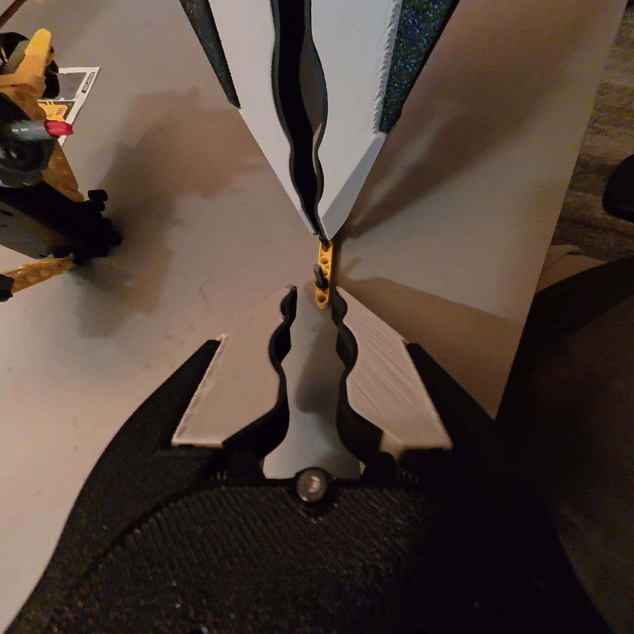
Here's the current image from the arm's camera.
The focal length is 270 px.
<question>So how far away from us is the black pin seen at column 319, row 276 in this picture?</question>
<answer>15.1 cm</answer>
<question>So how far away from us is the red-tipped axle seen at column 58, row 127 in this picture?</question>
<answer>10.7 cm</answer>
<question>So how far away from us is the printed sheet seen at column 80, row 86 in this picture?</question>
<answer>25.0 cm</answer>
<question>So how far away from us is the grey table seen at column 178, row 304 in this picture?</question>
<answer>17.3 cm</answer>
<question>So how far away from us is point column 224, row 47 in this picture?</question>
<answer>9.1 cm</answer>
